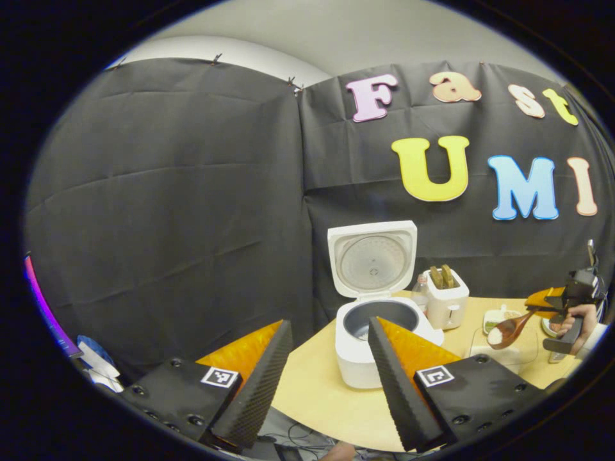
what depth is the surface at [364, 287] at
In cm, please.
=> 61.6 centimeters.
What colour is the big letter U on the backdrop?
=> Yellow
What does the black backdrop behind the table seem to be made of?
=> Fabric
depth of the rice cooker @ [355, 362]
In cm, please.
=> 33.6 centimeters.
The surface at [161, 161] is how far from the camera in cm?
=> 58.1 centimeters.
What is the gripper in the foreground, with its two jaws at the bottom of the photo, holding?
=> Nothing
